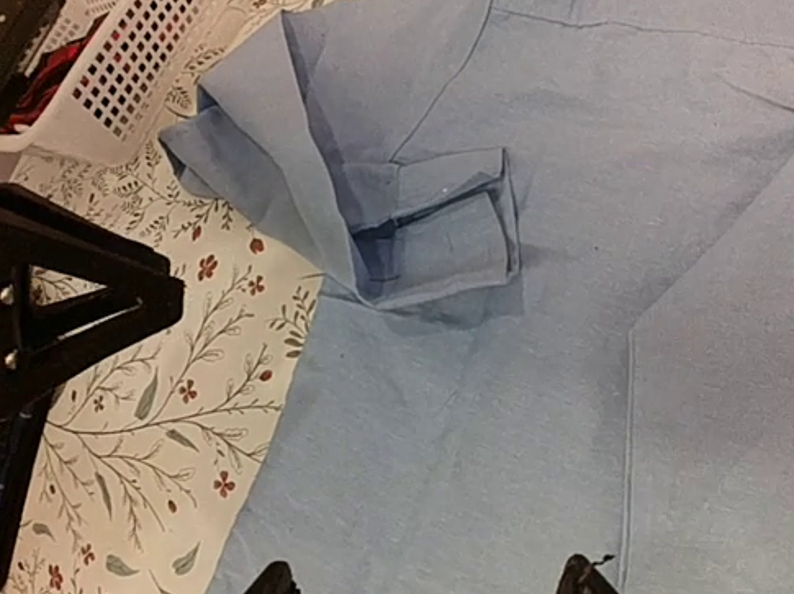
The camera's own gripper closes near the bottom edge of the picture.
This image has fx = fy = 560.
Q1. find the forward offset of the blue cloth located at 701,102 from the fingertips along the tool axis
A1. Approx. 21 centimetres.

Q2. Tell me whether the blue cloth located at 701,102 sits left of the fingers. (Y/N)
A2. N

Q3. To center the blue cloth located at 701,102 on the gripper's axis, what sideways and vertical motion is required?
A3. Right: 15 centimetres and up: 7 centimetres.

